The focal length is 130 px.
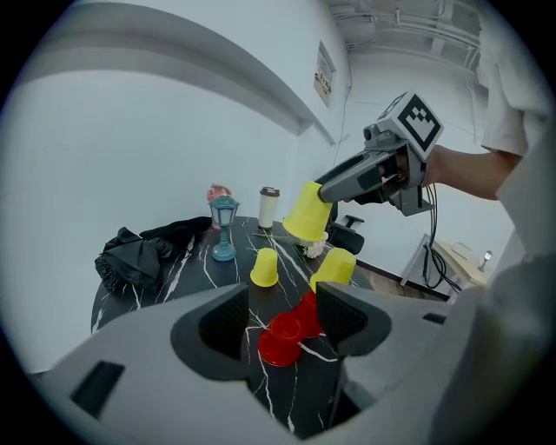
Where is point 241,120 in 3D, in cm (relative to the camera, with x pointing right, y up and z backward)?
(-20.7, 52.7, -58.9)

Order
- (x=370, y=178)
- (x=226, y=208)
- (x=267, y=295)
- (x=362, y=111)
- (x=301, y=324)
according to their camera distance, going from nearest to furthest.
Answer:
1. (x=370, y=178)
2. (x=301, y=324)
3. (x=267, y=295)
4. (x=226, y=208)
5. (x=362, y=111)

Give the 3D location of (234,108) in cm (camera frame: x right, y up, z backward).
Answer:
(-23.4, 55.9, -52.4)

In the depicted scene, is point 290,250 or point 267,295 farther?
point 290,250

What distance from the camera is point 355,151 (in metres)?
1.384

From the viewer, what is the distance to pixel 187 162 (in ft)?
1.520

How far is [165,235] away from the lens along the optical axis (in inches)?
12.22

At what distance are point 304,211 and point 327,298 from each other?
0.115 meters

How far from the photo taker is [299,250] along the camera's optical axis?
0.487 meters

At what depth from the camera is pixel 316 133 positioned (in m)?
1.068

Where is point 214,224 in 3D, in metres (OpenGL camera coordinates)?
(-0.278, -0.025, -0.514)

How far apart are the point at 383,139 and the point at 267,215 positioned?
50.6 cm

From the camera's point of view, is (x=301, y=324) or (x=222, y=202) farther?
(x=222, y=202)

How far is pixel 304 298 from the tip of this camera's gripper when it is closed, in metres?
0.135

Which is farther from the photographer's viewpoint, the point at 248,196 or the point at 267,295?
the point at 248,196

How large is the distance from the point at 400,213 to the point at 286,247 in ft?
5.221

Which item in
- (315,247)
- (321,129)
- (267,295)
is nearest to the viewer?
(267,295)

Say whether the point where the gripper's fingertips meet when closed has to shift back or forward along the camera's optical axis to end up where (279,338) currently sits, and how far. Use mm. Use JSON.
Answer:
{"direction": "forward", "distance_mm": 23}

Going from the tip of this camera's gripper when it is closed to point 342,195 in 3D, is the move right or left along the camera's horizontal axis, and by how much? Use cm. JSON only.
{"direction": "right", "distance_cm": 6.7}

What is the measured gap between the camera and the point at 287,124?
87.7 cm

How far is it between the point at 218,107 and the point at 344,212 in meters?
1.668

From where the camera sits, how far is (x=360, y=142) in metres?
1.331

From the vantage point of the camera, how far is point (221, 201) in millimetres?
312

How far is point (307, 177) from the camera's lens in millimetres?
1216

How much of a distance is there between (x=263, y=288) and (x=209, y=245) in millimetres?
246

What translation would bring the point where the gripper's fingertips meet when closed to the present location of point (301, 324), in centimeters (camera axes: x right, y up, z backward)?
(2.2, -9.7, -4.5)

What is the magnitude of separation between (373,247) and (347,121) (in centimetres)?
167.3
